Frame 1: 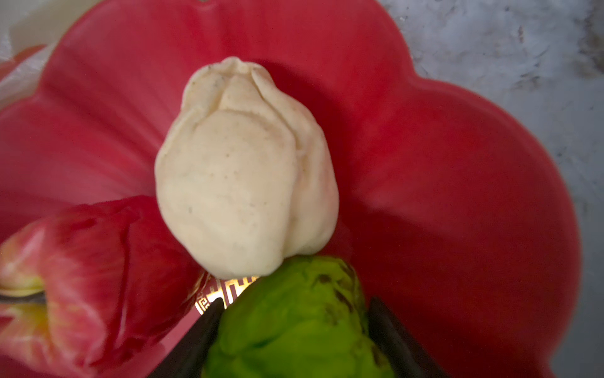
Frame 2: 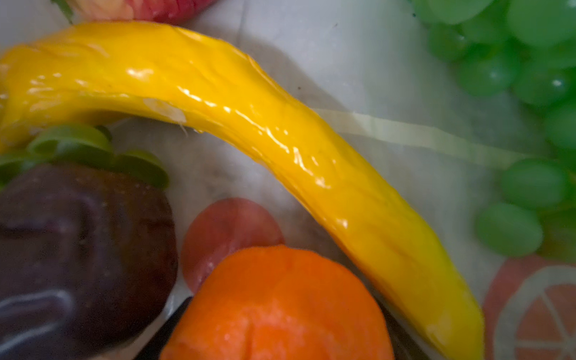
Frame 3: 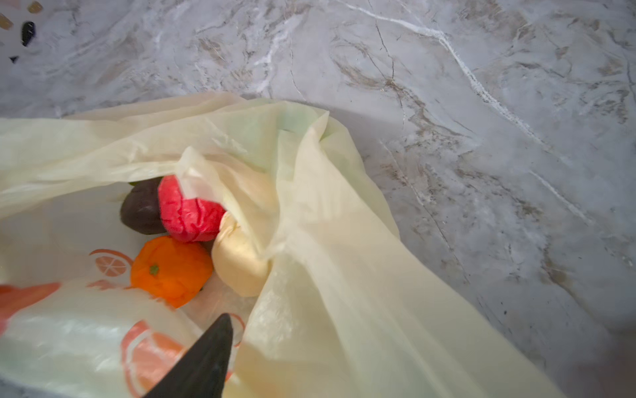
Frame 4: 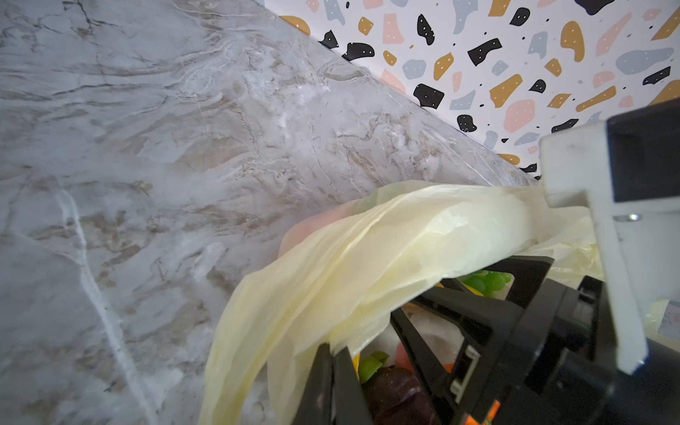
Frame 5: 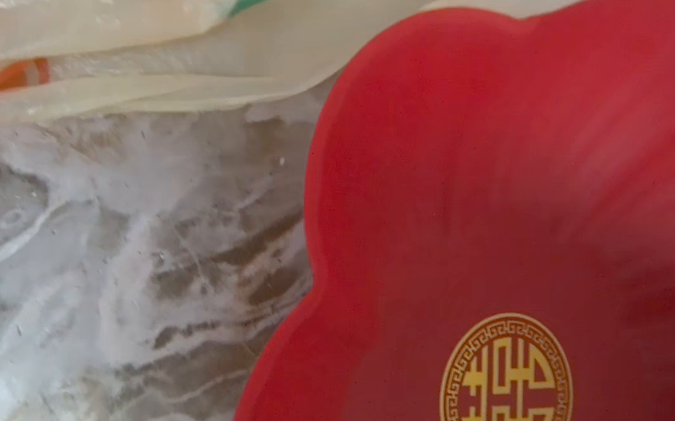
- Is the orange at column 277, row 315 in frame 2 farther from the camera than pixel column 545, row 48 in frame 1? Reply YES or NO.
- NO.
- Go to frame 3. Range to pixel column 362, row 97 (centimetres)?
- 28.8 cm.
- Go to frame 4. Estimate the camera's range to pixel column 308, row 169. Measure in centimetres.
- 24.1 cm.
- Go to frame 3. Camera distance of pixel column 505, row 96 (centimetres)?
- 26.4 cm.
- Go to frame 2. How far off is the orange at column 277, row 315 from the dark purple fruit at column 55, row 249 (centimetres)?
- 5.1 cm.
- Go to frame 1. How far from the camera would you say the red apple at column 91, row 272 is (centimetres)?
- 6.6 cm.
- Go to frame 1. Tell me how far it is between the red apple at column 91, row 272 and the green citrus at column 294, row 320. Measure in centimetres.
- 6.5 cm.
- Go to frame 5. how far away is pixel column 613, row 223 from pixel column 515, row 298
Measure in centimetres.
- 4.2 cm.
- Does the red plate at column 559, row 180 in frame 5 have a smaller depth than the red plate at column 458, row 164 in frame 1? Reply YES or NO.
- NO.
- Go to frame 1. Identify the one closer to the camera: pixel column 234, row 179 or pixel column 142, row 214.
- Pixel column 234, row 179.
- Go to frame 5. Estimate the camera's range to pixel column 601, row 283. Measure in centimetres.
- 18.5 cm.
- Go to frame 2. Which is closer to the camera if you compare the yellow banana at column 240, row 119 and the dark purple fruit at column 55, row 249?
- The dark purple fruit.
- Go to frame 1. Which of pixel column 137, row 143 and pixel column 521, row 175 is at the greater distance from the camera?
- Pixel column 137, row 143.
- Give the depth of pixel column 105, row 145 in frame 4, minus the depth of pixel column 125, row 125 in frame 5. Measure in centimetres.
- 2.8 cm.
